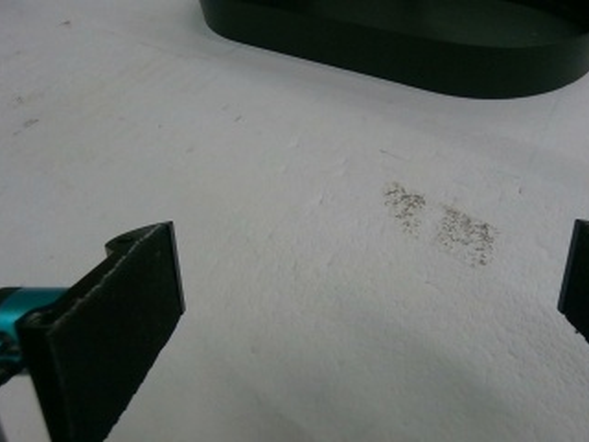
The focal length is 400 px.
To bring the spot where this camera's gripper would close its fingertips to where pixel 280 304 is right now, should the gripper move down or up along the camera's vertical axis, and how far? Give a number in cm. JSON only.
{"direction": "down", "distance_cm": 2.2}

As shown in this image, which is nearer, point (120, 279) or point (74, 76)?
point (120, 279)

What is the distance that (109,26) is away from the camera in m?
0.328

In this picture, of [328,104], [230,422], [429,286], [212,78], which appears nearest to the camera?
[230,422]

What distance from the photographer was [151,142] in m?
0.218

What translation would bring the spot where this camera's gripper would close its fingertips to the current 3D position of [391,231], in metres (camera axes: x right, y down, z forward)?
(0.022, -0.004, 0.050)

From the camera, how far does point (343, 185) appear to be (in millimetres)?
182

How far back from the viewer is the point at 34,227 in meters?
0.188

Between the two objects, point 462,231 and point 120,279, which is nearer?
point 120,279

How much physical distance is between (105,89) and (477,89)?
0.737 feet

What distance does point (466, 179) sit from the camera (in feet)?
0.573

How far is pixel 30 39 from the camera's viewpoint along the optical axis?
0.330 metres

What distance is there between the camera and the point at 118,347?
0.071m

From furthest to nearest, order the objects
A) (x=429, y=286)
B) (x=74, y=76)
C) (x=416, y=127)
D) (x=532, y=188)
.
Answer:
1. (x=74, y=76)
2. (x=416, y=127)
3. (x=532, y=188)
4. (x=429, y=286)

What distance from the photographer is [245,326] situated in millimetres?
142

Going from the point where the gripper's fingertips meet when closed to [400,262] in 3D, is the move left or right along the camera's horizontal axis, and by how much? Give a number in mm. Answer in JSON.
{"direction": "right", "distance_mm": 23}

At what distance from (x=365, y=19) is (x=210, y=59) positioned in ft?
0.374

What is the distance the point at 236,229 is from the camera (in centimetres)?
17.2

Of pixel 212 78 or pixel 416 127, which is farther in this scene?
pixel 212 78

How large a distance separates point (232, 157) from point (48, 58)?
196 millimetres

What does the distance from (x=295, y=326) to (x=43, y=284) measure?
0.104 m

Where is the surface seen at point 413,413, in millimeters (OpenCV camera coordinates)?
(36, 58, 117)

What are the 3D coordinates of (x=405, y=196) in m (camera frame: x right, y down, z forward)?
(0.049, -0.011, 0.173)

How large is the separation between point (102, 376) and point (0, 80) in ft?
0.991

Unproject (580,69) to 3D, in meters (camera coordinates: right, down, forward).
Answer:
(0.157, -0.084, 0.206)

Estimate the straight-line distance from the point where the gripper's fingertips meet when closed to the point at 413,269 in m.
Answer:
0.047

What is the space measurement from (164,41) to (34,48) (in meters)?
0.103
